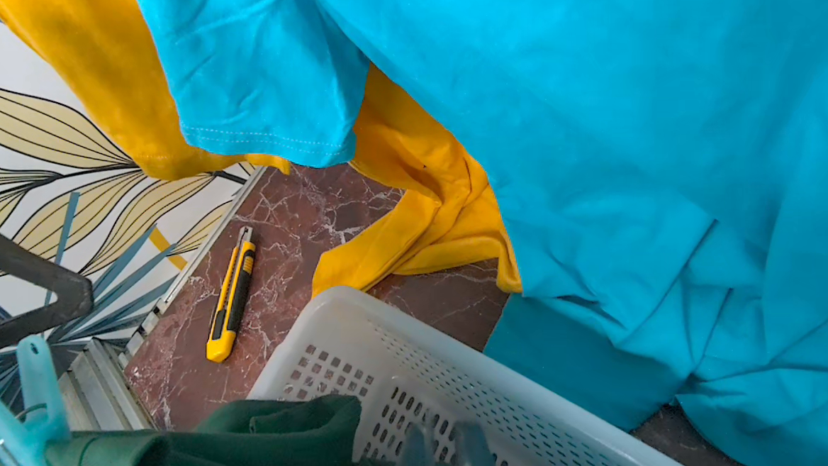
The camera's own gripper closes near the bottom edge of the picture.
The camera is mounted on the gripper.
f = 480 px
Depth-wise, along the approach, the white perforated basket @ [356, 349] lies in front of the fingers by 24 centimeters.
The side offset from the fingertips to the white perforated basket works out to 8 centimeters to the left.
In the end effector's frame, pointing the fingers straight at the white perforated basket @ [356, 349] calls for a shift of 8 centimeters to the left and 22 centimeters down.
